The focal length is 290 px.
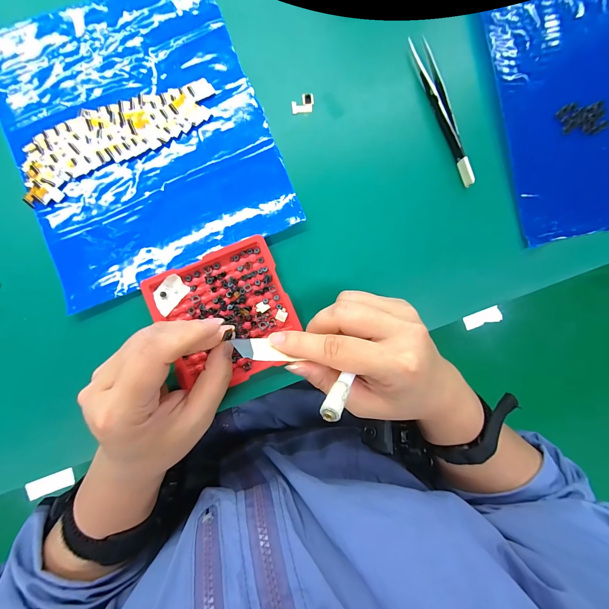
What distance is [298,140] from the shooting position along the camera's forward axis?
9.19 inches

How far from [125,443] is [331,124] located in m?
0.262

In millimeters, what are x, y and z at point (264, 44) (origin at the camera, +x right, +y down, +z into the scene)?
(-32, -211, 231)

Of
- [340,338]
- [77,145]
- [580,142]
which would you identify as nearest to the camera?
[340,338]

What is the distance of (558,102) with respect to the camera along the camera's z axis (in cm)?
24.0

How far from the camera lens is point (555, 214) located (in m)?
0.239

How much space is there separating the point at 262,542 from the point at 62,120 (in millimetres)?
340

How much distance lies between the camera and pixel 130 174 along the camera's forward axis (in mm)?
229

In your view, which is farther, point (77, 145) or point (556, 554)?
point (77, 145)

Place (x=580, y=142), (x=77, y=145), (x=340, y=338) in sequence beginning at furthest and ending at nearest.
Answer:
(x=580, y=142), (x=77, y=145), (x=340, y=338)

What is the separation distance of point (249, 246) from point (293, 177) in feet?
0.220

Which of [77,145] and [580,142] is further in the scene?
[580,142]

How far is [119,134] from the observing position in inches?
8.83

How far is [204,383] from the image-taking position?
6.78 inches

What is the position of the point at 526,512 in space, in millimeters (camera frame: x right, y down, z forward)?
(171, 160, 219)

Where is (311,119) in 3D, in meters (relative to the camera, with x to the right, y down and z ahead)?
(0.006, -0.151, 0.233)

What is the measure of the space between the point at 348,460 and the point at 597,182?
324 mm

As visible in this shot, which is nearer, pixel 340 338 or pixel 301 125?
pixel 340 338

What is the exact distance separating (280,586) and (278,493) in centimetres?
4.9

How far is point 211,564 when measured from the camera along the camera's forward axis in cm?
17.3

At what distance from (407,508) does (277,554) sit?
8.4 centimetres

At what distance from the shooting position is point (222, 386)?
176 mm

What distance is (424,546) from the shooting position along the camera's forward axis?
0.159m
